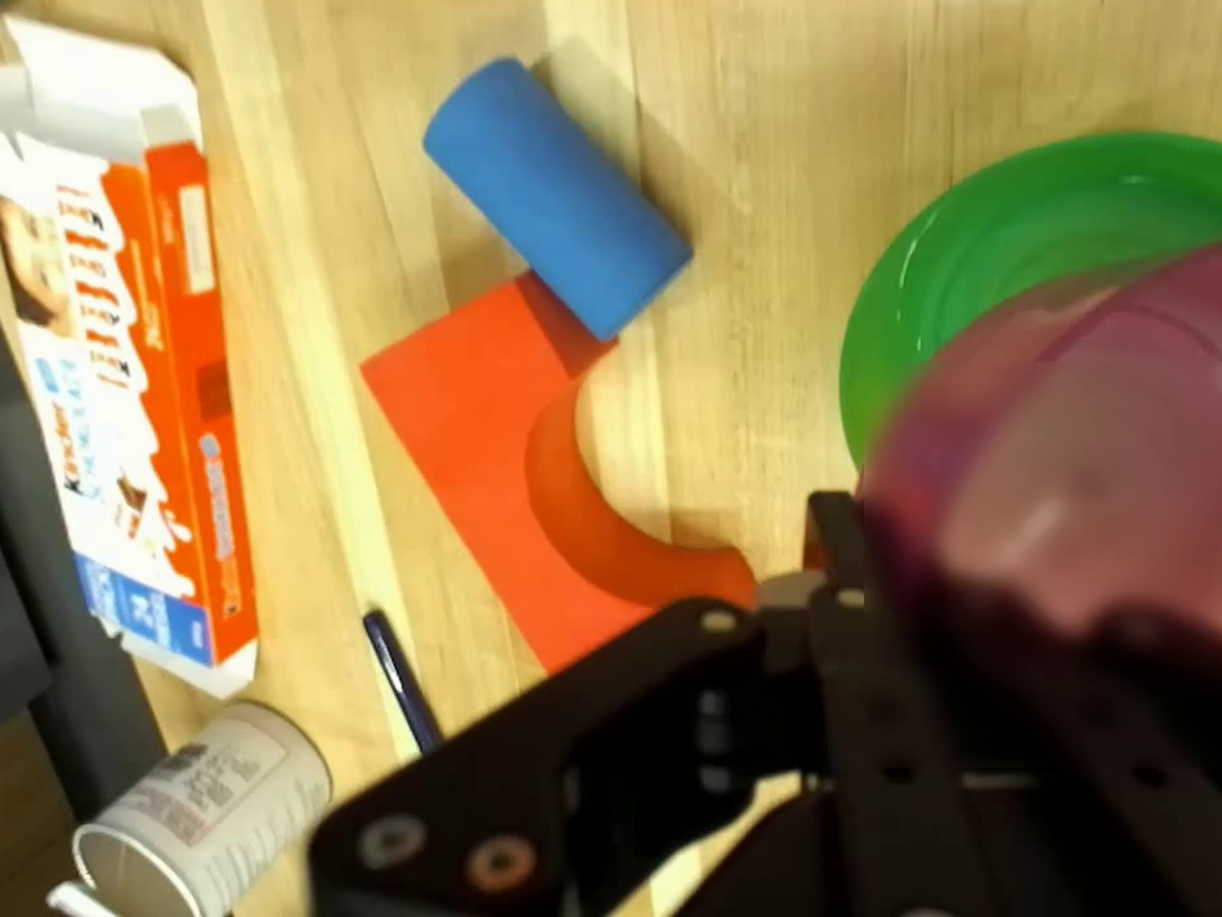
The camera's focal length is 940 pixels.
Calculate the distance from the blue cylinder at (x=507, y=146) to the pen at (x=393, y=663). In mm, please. 266
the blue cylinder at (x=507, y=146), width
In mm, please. 37
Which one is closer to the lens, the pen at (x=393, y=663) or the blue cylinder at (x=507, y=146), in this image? blue cylinder
